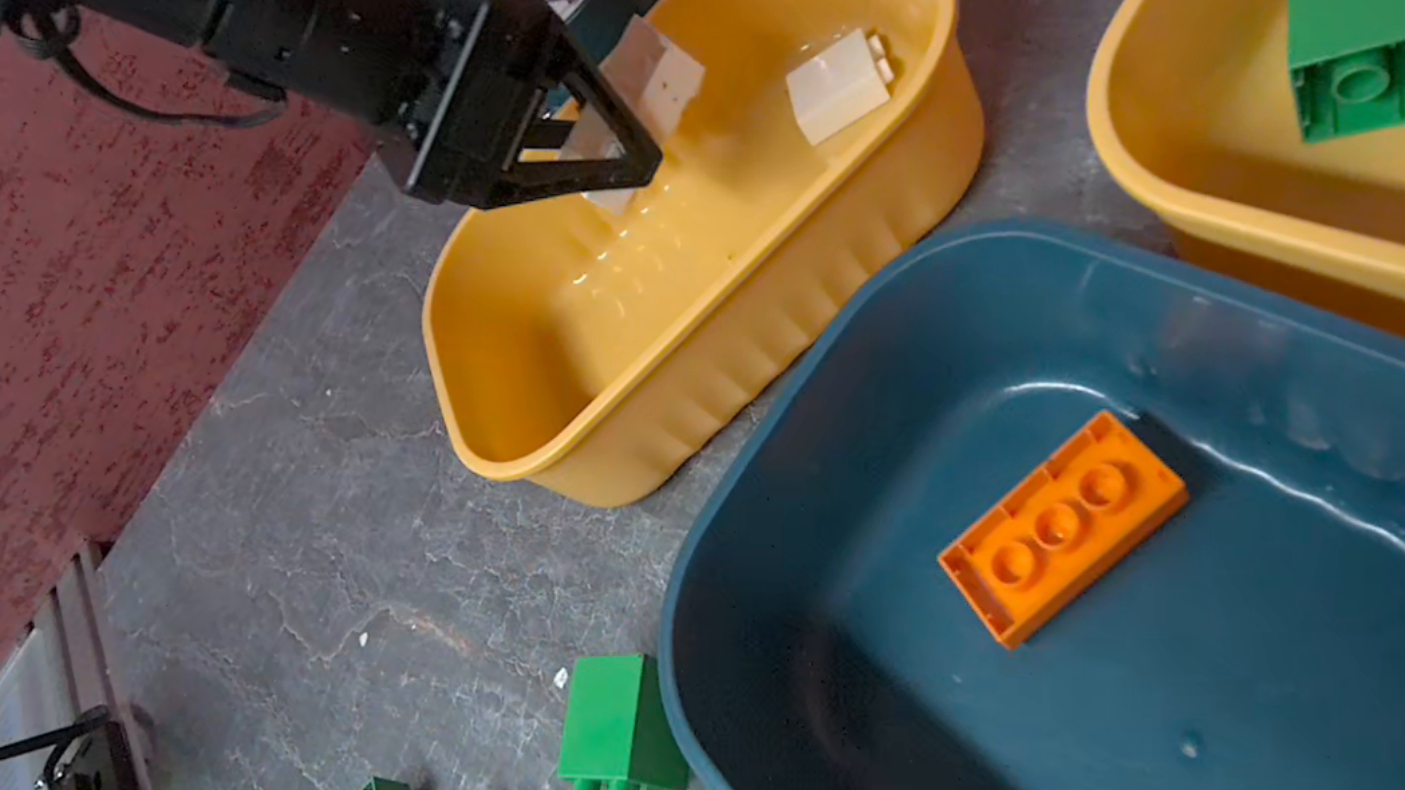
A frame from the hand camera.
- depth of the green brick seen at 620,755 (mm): 293
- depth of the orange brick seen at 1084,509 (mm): 257
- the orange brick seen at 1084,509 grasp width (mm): 35
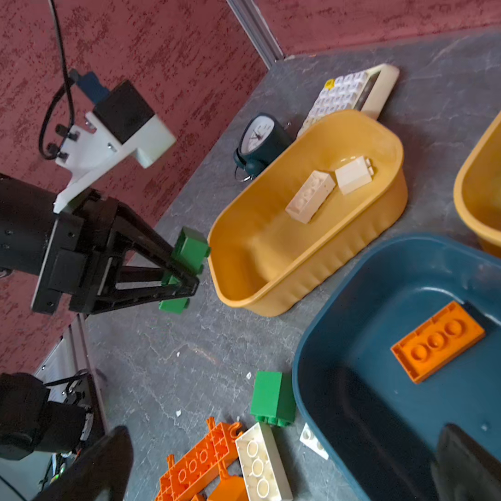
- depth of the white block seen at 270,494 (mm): 265
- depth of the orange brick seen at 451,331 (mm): 249
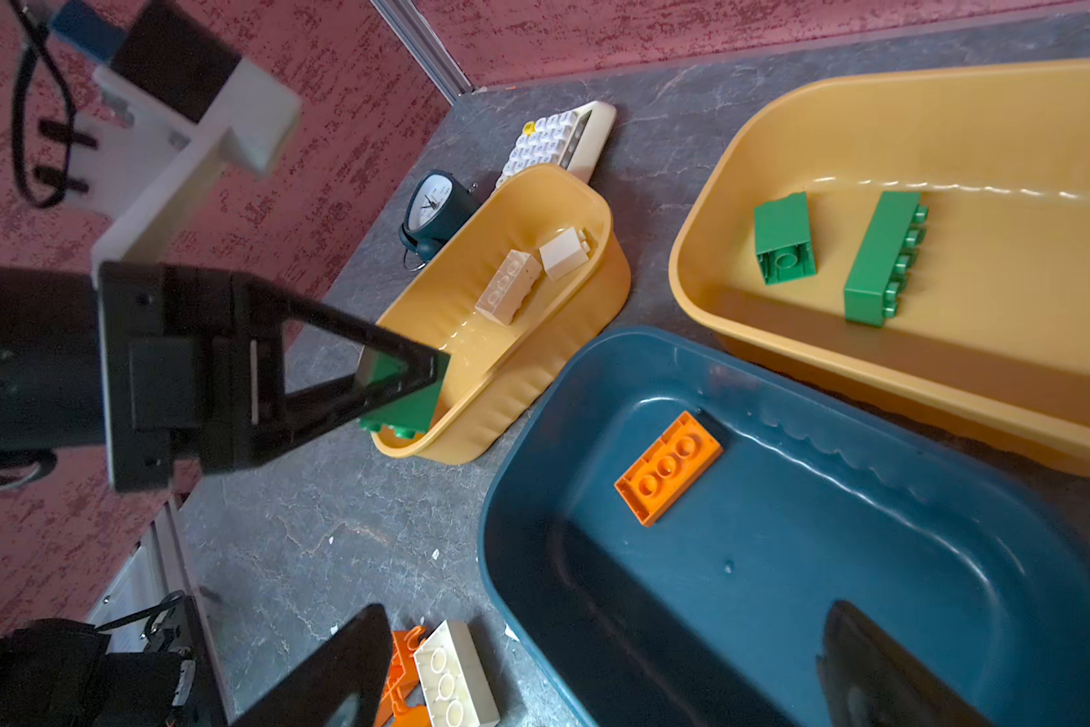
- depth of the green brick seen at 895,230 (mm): 238
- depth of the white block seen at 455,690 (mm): 271
